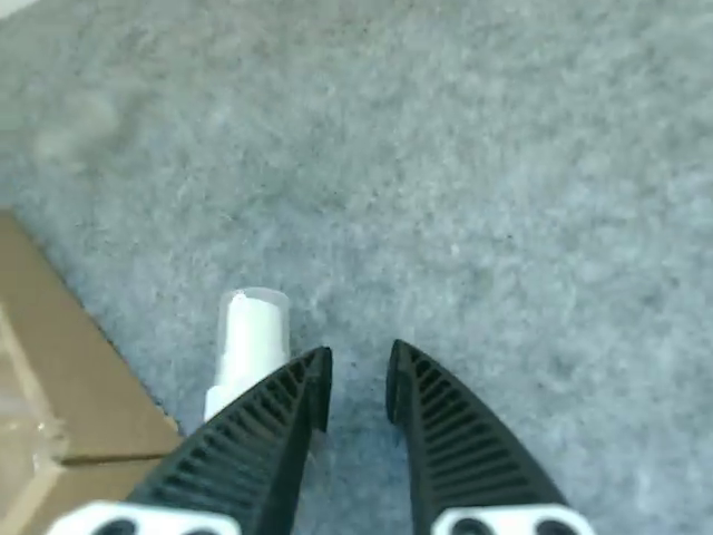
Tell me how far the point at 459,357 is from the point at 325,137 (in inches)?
3.39

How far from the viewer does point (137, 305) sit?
178 millimetres

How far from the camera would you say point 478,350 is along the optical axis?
0.129 metres

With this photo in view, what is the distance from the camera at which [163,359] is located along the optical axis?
0.547 feet

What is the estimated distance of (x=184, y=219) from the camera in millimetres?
183

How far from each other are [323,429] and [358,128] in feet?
0.311

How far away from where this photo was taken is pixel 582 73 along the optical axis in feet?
0.460

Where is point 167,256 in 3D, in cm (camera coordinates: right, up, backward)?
(-7.2, 0.4, -18.0)

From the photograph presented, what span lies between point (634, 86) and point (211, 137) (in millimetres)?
141

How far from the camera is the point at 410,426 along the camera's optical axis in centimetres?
10.3

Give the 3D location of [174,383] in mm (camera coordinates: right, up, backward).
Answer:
(-63, -37, -162)

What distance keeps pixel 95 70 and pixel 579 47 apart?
0.208 meters

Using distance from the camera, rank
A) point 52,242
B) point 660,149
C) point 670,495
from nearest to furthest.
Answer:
point 670,495
point 660,149
point 52,242

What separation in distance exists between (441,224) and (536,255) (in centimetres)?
2.8

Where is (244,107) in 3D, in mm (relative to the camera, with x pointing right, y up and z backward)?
(-47, 60, -188)

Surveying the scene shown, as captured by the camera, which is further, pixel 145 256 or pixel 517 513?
pixel 145 256

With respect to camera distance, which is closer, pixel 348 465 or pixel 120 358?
pixel 348 465

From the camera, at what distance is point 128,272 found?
0.608 ft

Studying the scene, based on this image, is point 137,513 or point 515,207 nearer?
point 137,513

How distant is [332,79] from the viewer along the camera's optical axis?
0.175 m

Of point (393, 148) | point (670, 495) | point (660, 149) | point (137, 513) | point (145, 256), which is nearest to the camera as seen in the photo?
point (137, 513)

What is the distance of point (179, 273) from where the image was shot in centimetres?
17.6

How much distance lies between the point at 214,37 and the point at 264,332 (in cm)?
13.5
